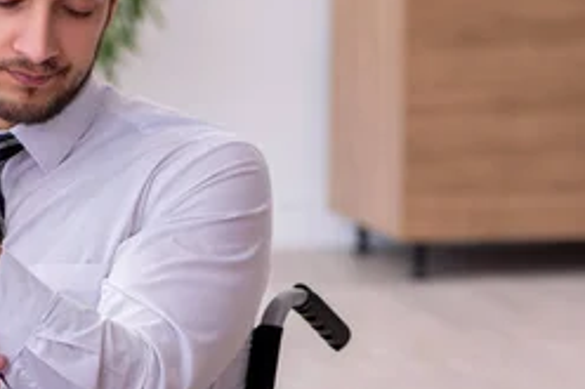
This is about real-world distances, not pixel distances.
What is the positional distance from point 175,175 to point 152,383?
306mm

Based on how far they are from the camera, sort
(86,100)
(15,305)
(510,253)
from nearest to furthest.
(15,305)
(86,100)
(510,253)

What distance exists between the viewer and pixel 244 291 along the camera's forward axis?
2452 millimetres

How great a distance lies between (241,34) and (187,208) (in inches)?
188

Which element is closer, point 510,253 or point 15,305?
point 15,305

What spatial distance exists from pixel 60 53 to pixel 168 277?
0.82 ft

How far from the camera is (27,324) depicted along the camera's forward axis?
2.20 m

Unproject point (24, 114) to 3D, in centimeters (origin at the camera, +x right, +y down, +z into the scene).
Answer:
(-27, -8, 246)

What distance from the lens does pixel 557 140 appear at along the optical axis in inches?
272

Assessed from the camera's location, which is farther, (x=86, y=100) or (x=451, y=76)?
(x=451, y=76)

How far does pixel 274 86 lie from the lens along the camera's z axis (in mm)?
7301

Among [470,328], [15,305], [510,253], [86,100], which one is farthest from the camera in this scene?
[510,253]

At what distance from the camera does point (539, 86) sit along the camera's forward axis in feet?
22.5

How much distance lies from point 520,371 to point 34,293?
11.8 feet

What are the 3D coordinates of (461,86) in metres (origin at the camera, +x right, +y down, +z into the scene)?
(0.47, -0.30, 6.79)

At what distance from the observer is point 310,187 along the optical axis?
7.39 m

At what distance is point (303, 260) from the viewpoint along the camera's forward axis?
285 inches

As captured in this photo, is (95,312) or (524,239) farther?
(524,239)

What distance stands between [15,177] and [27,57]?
0.23m

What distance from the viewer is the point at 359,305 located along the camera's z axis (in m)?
6.49

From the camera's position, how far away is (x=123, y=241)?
2528 mm

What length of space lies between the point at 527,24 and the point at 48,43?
4542 mm

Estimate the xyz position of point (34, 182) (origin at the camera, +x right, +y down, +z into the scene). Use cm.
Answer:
(-28, -1, 258)
